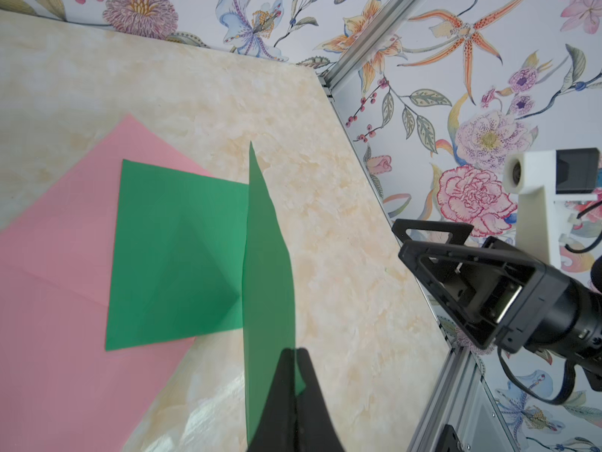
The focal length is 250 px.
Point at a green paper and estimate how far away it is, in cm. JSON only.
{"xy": [182, 212], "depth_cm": 31.5}
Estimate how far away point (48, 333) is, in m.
0.213
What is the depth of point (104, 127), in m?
0.294
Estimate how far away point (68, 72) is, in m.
0.291
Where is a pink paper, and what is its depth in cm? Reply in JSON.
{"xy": [57, 242], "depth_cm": 23.5}
